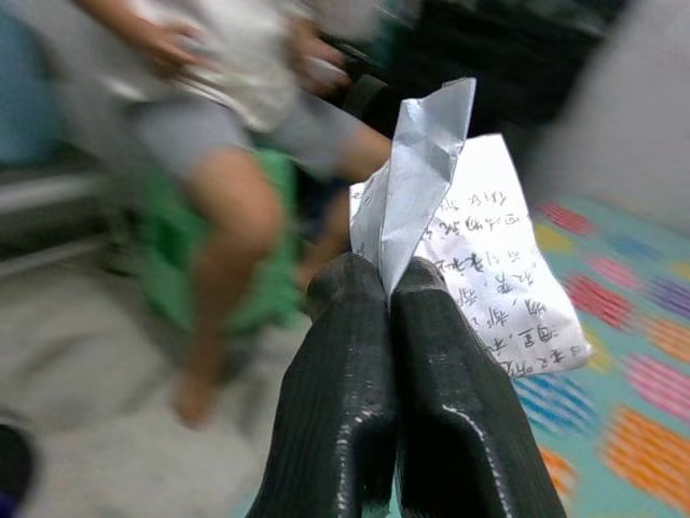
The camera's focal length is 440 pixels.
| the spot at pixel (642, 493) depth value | 49.1 cm |
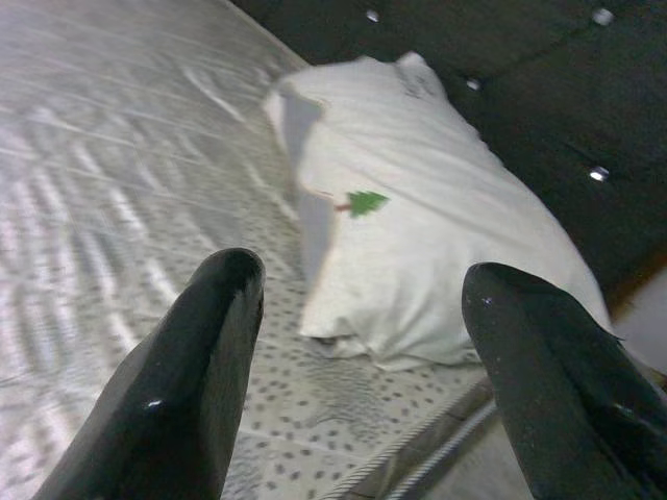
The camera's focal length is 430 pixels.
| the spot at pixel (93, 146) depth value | 62.0 cm |
